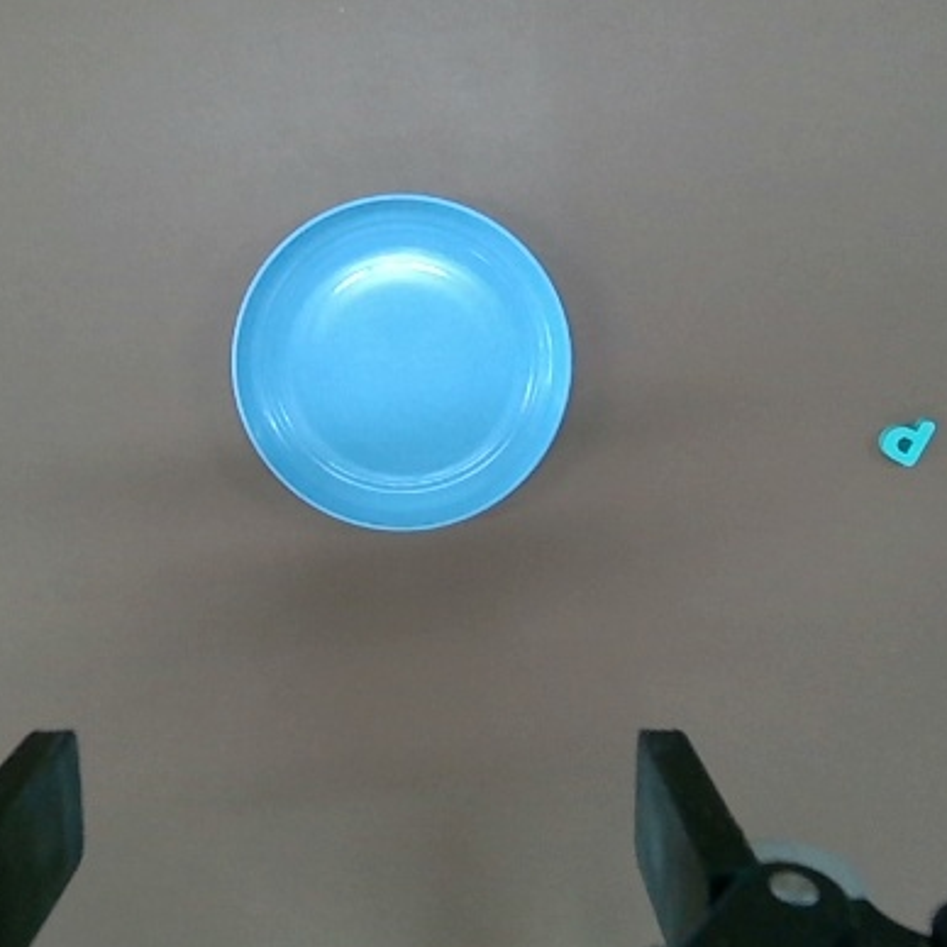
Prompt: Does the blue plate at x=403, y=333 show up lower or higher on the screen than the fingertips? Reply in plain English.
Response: The blue plate at x=403, y=333 is higher in the image.

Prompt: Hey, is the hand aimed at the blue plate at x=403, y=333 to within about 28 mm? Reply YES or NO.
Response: NO.

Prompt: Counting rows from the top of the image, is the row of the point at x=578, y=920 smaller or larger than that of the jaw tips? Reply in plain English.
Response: The row number is larger for the point at x=578, y=920.

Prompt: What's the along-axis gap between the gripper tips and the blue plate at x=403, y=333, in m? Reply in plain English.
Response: Along the tool axis, the blue plate at x=403, y=333 sits beyond the tool tip by 0.407 m.

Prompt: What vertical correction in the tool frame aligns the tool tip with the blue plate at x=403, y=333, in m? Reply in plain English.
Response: The gripper's vertical error to the blue plate at x=403, y=333, expressed in its own frame, is 0.063 m up.

